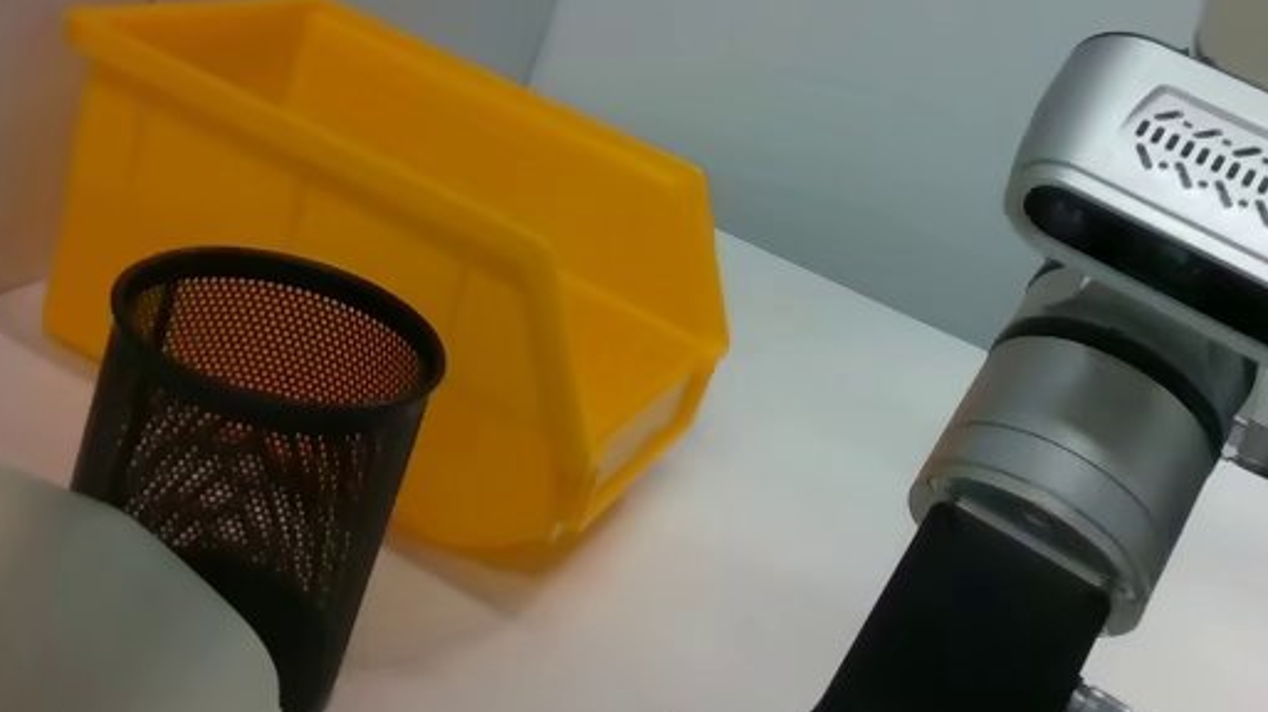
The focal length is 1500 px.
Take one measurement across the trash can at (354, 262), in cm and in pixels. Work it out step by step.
Physical size: about 24.1 cm
Opposite edges: (73, 135), (693, 415)
Apparent size = sqrt((693 - 73)^2 + (415 - 135)^2) = 680 px
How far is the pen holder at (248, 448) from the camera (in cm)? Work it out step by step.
Physical size: about 7.6 cm
Opposite edges: (87, 423), (383, 528)
Apparent size = sqrt((383 - 87)^2 + (528 - 423)^2) = 314 px
Depth = focal length * physical size / apparent size = 1500 * 7.6 / 314 = 36.3 cm
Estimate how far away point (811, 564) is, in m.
0.579
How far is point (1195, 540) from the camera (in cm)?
73.1
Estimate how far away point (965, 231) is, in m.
0.973
